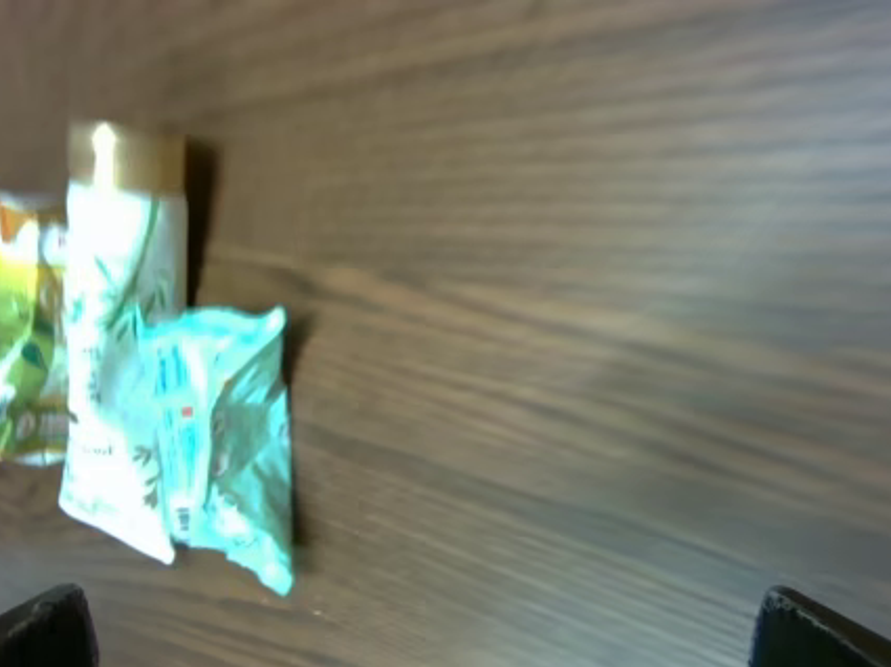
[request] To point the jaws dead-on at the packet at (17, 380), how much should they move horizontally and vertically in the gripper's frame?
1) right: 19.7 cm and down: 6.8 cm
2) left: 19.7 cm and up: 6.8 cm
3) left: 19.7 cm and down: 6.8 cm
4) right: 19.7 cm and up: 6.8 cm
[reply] 3
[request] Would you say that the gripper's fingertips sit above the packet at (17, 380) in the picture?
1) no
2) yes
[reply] 1
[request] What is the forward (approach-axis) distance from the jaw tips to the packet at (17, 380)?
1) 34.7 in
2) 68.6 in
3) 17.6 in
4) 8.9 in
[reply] 4
